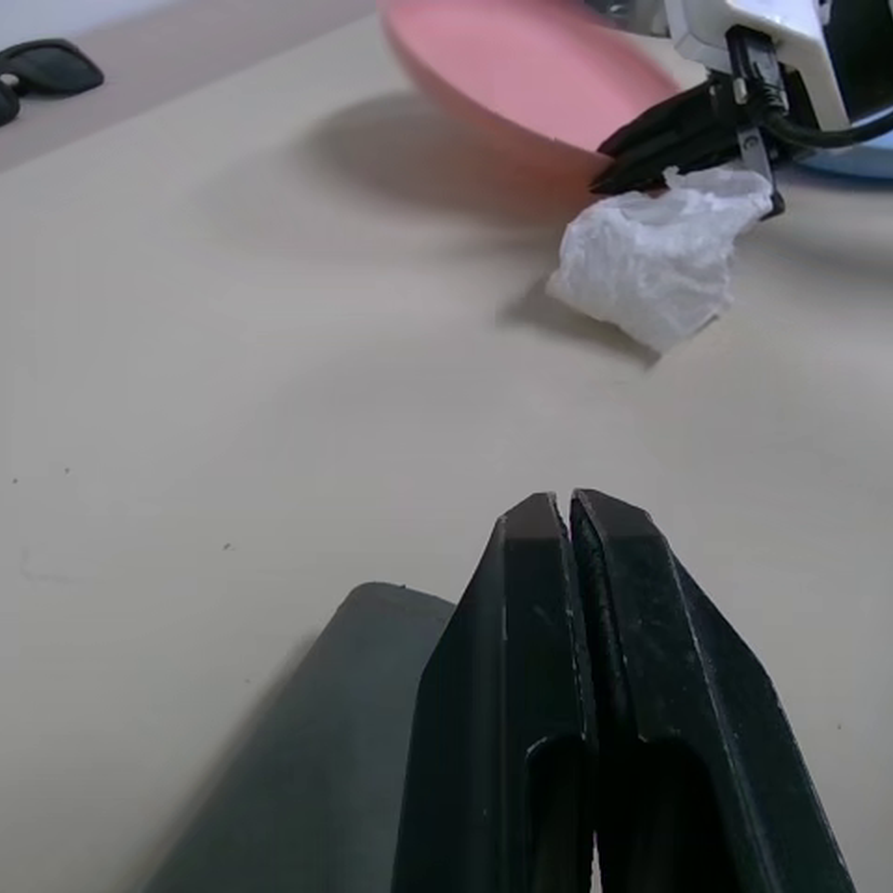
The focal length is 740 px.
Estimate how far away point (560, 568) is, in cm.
7.3
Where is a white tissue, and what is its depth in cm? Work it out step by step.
Position in the image: (646, 261)
Opposite edges: (621, 328), (686, 176)
Size in the image = sqrt((686 - 621)^2 + (328 - 176)^2) = 165 px
Actual size ≈ 6.4 cm
Distance = focal length * actual size / size in the image = 740 * 6.4 / 165 = 28.7 cm
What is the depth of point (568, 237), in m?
0.28
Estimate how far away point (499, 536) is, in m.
0.08
